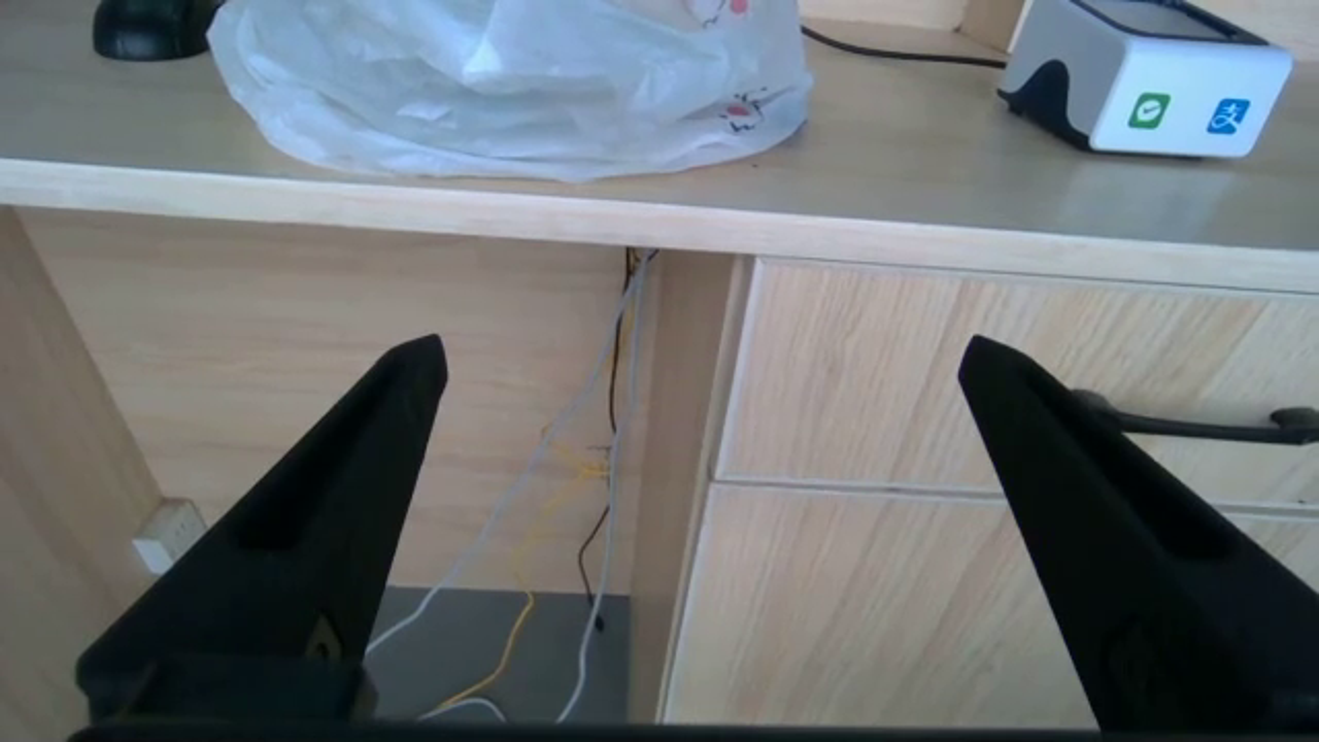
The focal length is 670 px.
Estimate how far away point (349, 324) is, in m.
0.874
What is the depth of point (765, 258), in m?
0.290
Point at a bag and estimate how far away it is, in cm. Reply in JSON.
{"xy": [565, 89], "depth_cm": 24.8}
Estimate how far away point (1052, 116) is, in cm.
36.9
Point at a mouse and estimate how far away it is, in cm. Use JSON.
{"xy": [145, 29], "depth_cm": 36.2}
